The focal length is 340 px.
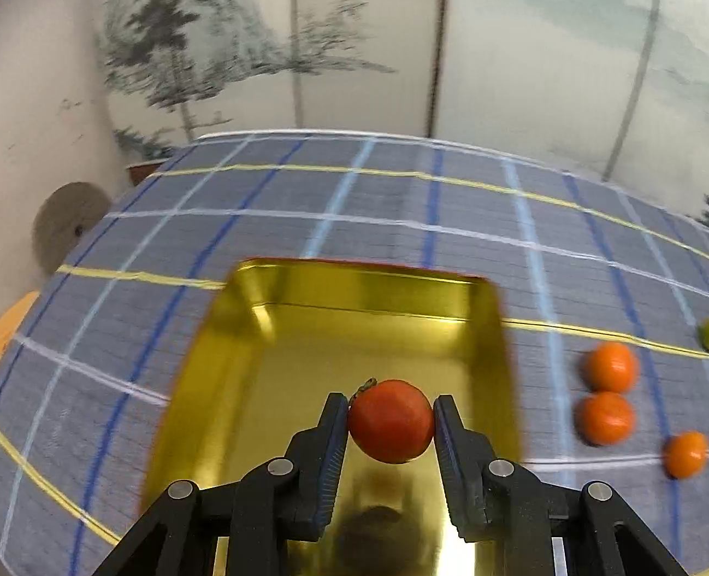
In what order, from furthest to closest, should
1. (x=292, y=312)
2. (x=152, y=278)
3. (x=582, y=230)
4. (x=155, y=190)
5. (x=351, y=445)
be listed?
(x=155, y=190) → (x=582, y=230) → (x=152, y=278) → (x=292, y=312) → (x=351, y=445)

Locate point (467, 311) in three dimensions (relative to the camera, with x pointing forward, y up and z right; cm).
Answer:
(22.6, -1.6, 7.9)

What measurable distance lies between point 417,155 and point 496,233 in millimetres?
191

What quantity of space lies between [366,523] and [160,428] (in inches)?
4.68

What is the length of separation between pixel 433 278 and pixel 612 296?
20.1 centimetres

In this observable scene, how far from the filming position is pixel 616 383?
0.169 m

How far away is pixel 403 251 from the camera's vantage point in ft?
0.973

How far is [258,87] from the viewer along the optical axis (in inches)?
38.25

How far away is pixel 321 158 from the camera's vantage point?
1.441 feet

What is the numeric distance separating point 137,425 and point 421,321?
223mm

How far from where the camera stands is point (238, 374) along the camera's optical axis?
8.40 inches

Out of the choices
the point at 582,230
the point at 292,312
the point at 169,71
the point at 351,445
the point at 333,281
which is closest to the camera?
the point at 351,445

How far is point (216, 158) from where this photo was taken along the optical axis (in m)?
0.470

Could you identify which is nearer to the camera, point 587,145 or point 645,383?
point 645,383

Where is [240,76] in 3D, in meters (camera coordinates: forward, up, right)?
(0.952, 0.735, -0.410)

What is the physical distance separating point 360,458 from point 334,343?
8.2cm

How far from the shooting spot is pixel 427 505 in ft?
0.501

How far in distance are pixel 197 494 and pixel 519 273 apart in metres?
0.290

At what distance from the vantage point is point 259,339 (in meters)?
0.233

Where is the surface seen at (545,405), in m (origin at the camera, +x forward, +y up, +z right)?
(0.189, -0.078, 0.127)

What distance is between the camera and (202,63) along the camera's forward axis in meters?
0.921

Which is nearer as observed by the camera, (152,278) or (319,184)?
(152,278)

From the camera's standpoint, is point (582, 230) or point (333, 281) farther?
point (582, 230)
